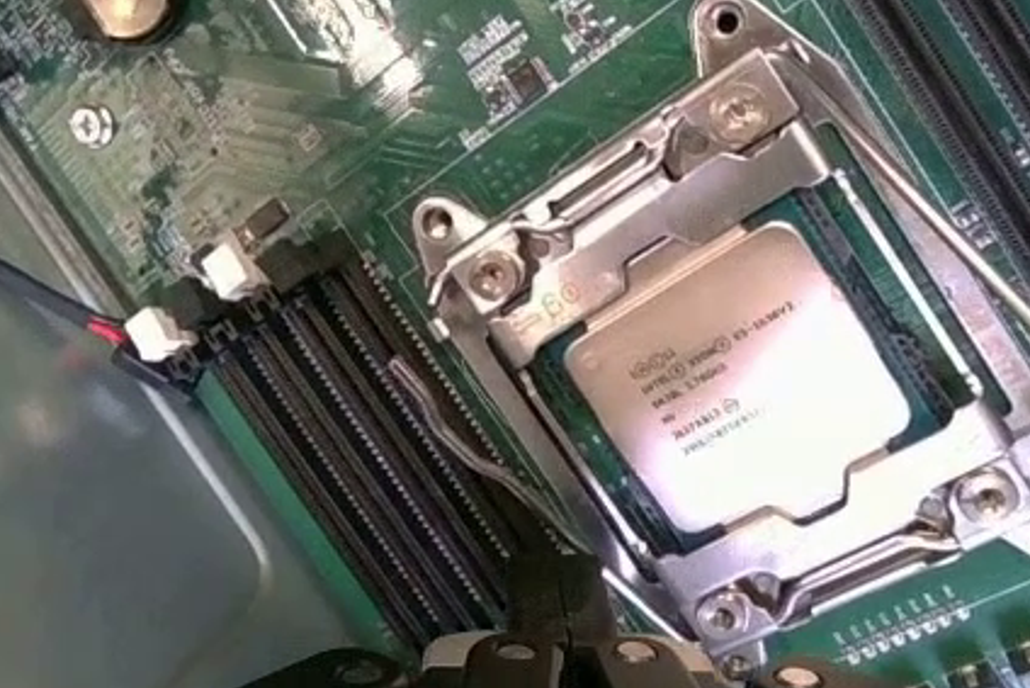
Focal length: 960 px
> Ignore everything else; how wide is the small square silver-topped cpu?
4.2 centimeters
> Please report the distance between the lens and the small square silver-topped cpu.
15.0 centimeters
